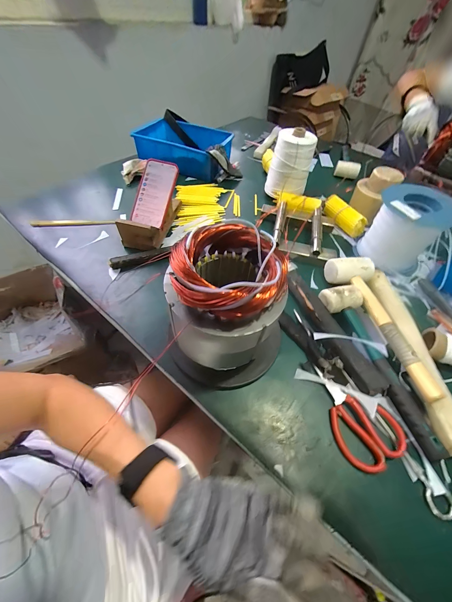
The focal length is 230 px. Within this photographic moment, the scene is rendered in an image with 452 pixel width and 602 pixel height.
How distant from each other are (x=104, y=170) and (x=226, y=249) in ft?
2.173

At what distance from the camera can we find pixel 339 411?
0.346 meters

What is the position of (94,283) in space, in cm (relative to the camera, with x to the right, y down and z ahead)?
(-26.3, -3.5, 46.7)

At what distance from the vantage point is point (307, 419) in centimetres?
34.6

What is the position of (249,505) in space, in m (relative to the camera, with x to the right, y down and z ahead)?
(0.023, 0.203, 0.231)

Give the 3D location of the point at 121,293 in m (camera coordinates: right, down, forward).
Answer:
(-0.207, -0.015, 0.464)

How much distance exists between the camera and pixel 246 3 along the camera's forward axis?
125.2cm

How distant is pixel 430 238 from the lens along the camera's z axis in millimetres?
490

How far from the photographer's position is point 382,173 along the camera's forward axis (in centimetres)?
58.0

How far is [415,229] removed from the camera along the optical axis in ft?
1.644

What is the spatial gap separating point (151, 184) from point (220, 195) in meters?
0.223

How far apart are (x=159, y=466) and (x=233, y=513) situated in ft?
0.296

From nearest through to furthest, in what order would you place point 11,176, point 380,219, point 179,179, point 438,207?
point 438,207 → point 380,219 → point 179,179 → point 11,176

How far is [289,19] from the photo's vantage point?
1.496 m

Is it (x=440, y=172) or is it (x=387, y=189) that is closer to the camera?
(x=387, y=189)

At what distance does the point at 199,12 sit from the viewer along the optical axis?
3.795 feet

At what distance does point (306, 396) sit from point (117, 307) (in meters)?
0.364

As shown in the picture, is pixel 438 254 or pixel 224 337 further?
pixel 438 254

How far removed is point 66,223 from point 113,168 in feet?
0.914

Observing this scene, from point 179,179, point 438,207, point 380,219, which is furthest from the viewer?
point 179,179

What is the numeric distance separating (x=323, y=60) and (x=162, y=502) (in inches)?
91.84

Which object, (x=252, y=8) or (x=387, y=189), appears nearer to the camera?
(x=387, y=189)

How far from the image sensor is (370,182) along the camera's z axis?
599 mm
